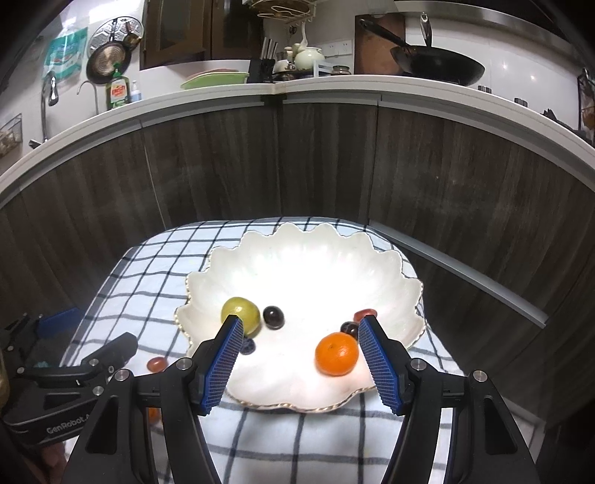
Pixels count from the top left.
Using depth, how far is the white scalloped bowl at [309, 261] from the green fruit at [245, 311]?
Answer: roughly 0.145 metres
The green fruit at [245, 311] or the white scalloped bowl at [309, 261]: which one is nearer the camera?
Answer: the green fruit
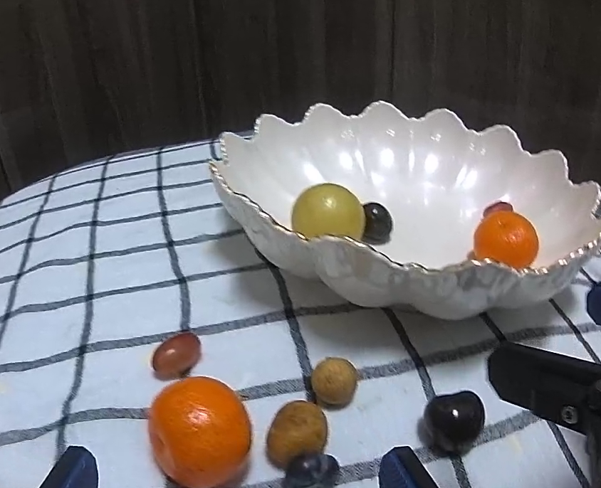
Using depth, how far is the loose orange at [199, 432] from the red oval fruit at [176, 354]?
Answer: roughly 0.073 metres
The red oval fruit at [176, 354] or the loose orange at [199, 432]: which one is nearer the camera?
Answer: the loose orange
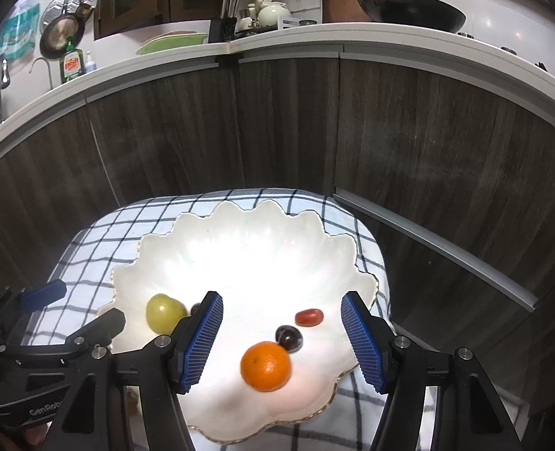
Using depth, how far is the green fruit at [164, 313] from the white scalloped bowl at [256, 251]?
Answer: roughly 0.147 metres
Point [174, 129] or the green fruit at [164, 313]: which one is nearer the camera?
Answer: the green fruit at [164, 313]
